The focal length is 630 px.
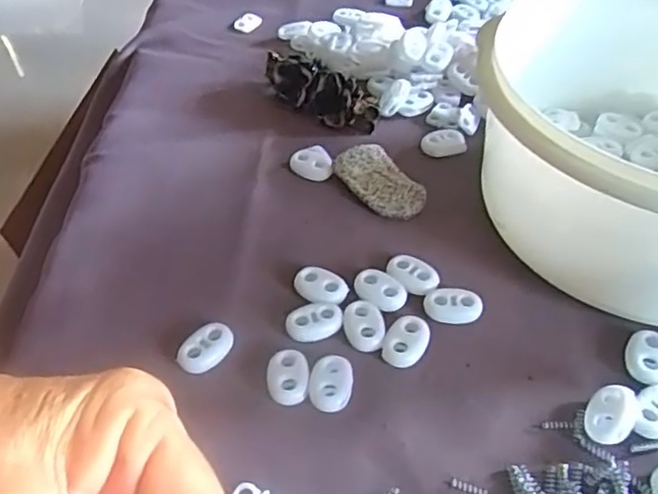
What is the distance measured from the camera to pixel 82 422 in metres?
0.157

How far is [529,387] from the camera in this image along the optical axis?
0.757 ft

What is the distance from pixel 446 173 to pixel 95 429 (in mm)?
212

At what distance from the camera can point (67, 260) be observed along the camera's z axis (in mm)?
273

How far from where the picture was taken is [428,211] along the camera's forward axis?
29.5 centimetres

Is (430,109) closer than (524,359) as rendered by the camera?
No

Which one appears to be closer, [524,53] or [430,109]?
[524,53]

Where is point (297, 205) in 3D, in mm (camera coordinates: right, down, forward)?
(-15, -20, 302)

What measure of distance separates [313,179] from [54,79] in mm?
1587

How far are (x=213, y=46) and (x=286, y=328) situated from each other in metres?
0.229

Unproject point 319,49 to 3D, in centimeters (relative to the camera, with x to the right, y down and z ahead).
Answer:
(-0.6, -11.8, 37.9)

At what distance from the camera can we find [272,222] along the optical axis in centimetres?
29.3

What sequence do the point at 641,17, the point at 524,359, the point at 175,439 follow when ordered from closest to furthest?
the point at 175,439
the point at 524,359
the point at 641,17

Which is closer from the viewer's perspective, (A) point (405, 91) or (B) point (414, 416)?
(B) point (414, 416)

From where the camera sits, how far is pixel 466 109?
0.334 metres

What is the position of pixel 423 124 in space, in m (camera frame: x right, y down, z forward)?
(0.051, -0.066, 0.343)

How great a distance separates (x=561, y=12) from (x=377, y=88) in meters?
0.105

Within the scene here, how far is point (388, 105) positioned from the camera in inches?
13.38

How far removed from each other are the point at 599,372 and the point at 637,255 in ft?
0.154

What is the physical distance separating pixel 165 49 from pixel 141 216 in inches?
6.05

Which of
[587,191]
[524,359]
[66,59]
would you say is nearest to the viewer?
[587,191]

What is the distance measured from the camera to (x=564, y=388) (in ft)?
0.755

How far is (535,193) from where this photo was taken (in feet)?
0.746
